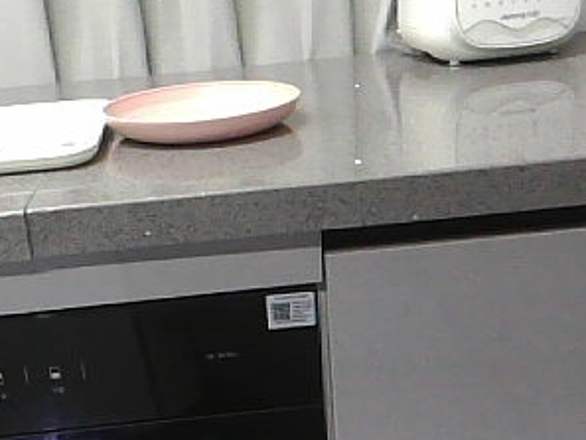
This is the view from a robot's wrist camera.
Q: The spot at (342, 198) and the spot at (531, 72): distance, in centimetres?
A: 46.7 cm.
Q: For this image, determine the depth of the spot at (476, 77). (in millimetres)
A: 1130 mm.
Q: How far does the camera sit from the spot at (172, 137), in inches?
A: 35.2 in.
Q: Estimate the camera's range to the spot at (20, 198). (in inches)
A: 30.7 in.
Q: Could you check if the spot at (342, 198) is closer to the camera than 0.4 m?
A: No.
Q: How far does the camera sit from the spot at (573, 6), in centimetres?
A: 118.3 cm.
